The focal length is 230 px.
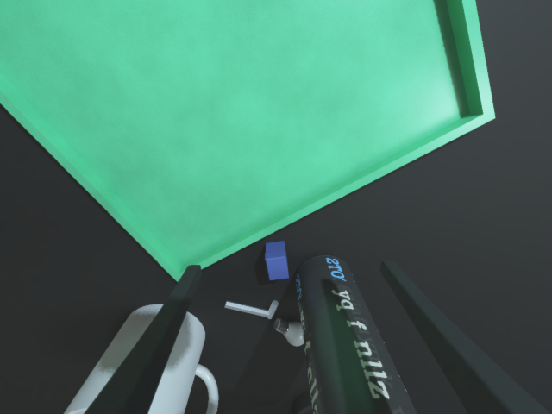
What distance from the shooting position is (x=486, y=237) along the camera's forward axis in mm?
211

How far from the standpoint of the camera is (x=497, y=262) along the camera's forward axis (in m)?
0.224

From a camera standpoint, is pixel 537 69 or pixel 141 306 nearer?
pixel 537 69

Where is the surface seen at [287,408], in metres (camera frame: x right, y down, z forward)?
(0.016, 0.283, 0.323)

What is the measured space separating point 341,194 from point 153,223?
0.518 feet

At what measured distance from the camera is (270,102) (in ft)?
0.521

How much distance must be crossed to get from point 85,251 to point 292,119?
21.8cm

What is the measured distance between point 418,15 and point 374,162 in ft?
0.300

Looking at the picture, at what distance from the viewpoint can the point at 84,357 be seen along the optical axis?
0.889 ft

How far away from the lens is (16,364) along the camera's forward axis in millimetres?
274

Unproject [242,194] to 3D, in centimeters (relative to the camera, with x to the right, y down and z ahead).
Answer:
(-2.7, -1.0, 18.7)

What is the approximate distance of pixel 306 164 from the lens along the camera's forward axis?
0.177 meters

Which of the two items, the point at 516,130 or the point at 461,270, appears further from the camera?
the point at 461,270

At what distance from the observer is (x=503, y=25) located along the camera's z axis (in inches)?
5.74

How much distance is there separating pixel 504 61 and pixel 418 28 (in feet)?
0.219

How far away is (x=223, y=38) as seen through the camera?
0.471ft

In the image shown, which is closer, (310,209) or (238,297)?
(310,209)

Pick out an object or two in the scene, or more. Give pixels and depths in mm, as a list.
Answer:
- block (276,260): 188 mm
- tray (237,105): 159 mm
- can (344,345): 134 mm
- mug (173,373): 194 mm
- bulb (290,331): 234 mm
- hex key (253,309): 238 mm
